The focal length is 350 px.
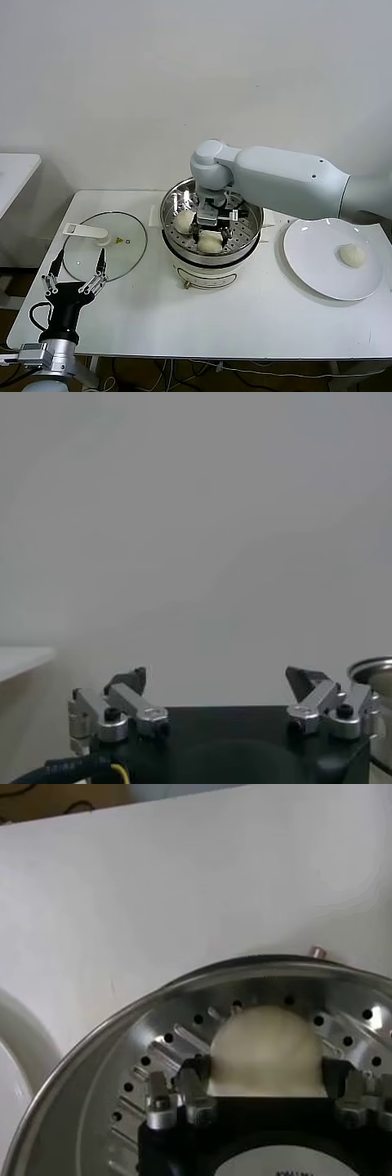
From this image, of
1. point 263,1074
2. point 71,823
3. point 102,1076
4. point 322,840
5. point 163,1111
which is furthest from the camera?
point 71,823

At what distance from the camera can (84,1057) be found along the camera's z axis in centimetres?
17.9

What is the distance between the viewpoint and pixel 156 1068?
9.74 inches

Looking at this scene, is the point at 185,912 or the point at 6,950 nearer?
the point at 185,912

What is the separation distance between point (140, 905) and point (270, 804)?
0.570 ft

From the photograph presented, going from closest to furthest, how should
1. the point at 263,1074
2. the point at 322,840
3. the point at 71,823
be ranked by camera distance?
1. the point at 263,1074
2. the point at 322,840
3. the point at 71,823

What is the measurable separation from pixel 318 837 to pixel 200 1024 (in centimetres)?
24.7

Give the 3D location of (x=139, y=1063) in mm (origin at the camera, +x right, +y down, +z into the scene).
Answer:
(-37, 58, 249)

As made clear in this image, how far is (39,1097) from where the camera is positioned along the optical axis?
181mm

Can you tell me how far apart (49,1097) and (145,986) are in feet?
0.73

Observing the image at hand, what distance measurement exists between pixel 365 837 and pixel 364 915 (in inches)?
3.20

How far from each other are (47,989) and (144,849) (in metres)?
0.19

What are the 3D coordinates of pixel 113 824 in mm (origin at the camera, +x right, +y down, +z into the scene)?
(-86, -164, 387)

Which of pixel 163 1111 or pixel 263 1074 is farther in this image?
pixel 263 1074

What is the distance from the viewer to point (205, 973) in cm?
17.0

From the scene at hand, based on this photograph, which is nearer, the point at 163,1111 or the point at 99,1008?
the point at 163,1111

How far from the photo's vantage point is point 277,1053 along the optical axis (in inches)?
8.25

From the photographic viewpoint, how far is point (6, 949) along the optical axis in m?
0.42

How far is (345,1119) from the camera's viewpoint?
0.14 m

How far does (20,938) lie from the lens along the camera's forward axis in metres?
0.41

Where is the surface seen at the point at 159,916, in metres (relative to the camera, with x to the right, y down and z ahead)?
(-0.038, -0.068, 0.388)

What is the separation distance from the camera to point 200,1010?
0.24 m

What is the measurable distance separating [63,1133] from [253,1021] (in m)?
0.14
